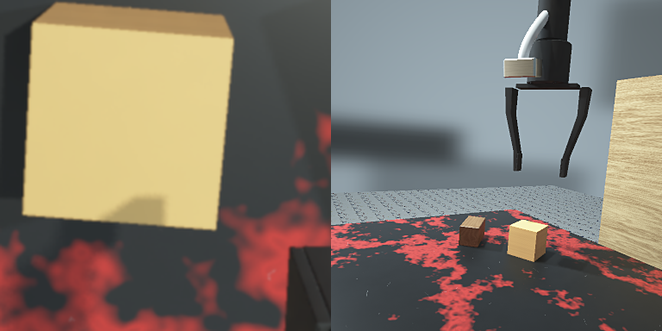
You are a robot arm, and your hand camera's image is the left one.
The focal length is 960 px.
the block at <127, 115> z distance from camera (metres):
0.213
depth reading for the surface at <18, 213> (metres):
0.265
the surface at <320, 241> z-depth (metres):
0.267
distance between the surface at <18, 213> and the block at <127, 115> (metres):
0.066
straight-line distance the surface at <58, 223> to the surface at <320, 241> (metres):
0.073
